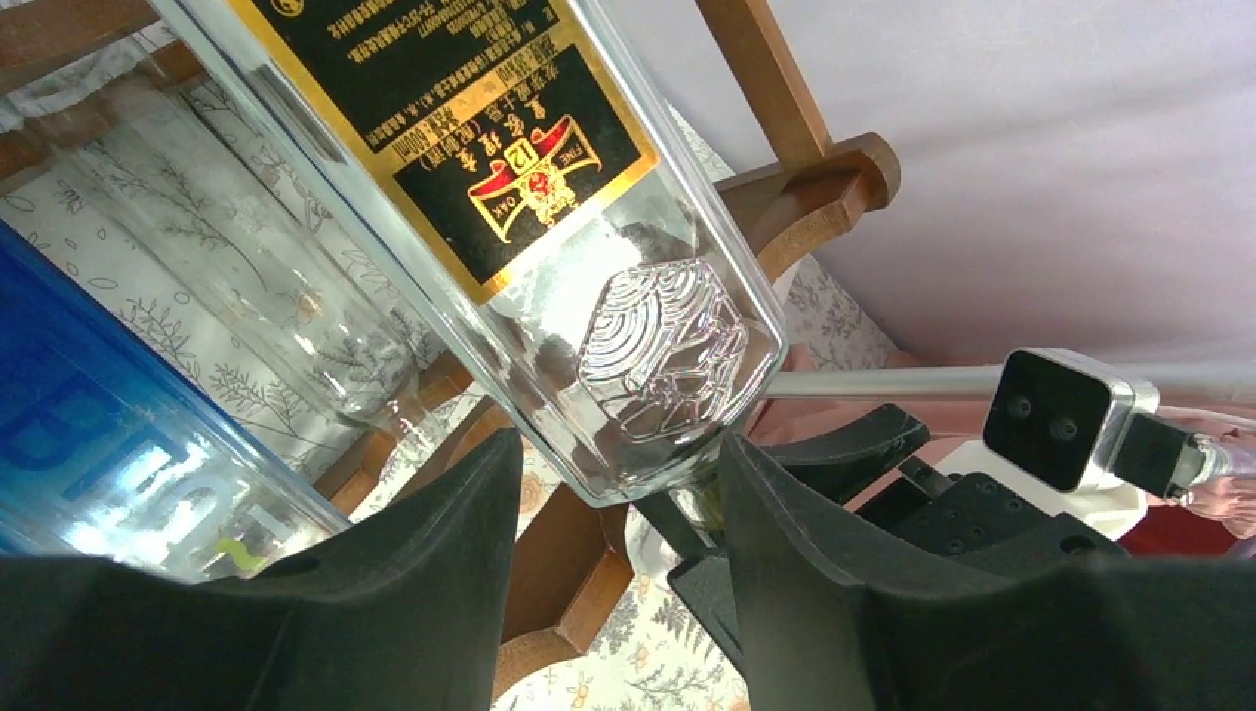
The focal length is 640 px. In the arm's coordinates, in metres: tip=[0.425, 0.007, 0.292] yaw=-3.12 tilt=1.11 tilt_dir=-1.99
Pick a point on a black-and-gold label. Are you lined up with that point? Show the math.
Black-and-gold label: at (459, 88)
Spot straight below the gripper: (306, 422)
Error right in the image ≈ -0.051 m, ignoring height (the point only appears right of the landing spot because of the viewpoint)
Error up in the image ≈ 0.062 m
Image right, in the arm's axes = (cos(yaw), sin(yaw)) = (cos(-3.12), sin(-3.12)) = (-1.000, -0.022)
Image up, in the arm's axes = (-sin(yaw), cos(yaw)) = (0.022, -1.000)
Move = error right · image right + error up · image up = -0.051 · (-1.000, -0.022) + 0.062 · (0.022, -1.000) = (0.052, -0.061) m
Goal = tip + move = (0.425, 0.007) + (0.052, -0.061) = (0.477, -0.054) m
Length of the move = √(0.052² + (-0.061)²) = 0.080 m
Lined up (within 0.02 m)? 0.080 ≥ 0.02, so no
